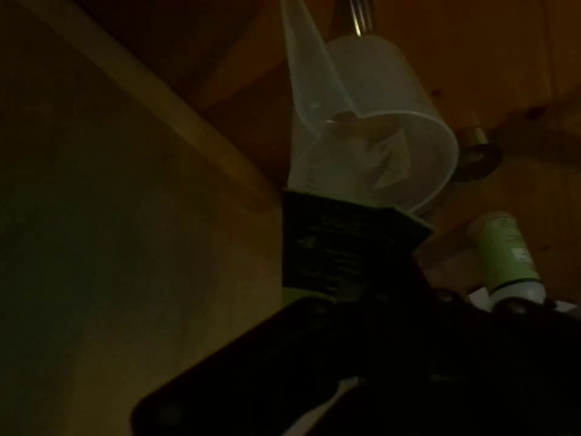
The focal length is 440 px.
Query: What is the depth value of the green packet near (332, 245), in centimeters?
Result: 17.4 cm
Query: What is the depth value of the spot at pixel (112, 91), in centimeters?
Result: 33.9 cm
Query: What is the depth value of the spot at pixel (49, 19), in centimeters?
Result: 30.7 cm
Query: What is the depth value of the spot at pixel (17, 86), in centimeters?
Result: 27.0 cm
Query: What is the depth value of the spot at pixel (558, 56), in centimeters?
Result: 40.7 cm
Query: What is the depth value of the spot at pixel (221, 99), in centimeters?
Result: 42.1 cm
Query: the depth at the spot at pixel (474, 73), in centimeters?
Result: 41.7 cm
